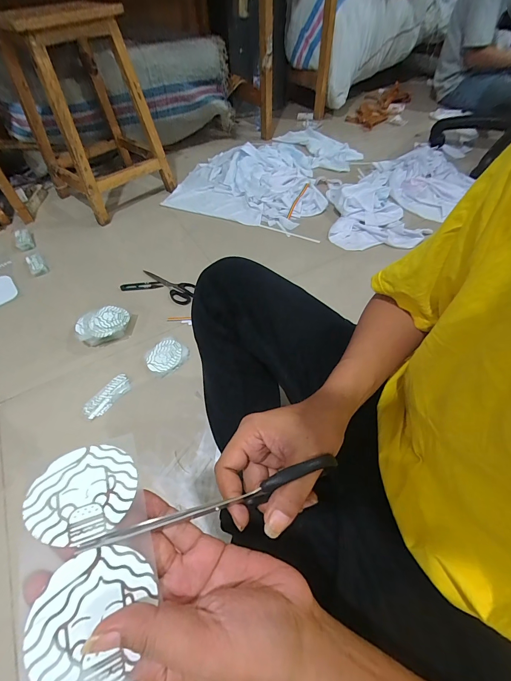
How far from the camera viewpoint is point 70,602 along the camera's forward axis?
179 mm

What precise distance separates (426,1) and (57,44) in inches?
64.98

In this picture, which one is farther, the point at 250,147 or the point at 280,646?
the point at 250,147

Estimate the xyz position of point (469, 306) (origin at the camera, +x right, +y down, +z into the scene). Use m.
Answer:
(0.187, -0.030, 0.277)

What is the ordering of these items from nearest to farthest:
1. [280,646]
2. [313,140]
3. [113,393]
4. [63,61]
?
[280,646] < [113,393] < [63,61] < [313,140]

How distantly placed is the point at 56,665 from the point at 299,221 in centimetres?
106.5

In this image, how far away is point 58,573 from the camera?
0.183 meters

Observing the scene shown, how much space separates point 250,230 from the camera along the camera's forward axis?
3.308 feet

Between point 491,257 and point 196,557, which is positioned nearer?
point 196,557

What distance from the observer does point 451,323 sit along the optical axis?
296 mm

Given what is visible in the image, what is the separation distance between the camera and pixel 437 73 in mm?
1563

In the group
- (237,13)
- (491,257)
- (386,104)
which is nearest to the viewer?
(491,257)

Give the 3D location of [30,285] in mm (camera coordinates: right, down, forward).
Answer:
(-639, -156, 879)

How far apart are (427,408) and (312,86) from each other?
1.635 metres

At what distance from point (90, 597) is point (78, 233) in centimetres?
117.2

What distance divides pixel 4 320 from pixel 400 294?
0.939m

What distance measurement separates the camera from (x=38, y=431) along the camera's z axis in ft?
2.008

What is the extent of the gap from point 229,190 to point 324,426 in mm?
1063

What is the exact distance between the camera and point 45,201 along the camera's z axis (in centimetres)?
114.5

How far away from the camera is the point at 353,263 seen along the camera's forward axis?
915 mm

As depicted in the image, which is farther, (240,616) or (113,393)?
(113,393)

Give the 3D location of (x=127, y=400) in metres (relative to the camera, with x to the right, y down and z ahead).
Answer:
(-0.272, 0.127, 0.666)

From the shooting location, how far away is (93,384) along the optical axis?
67.8 centimetres
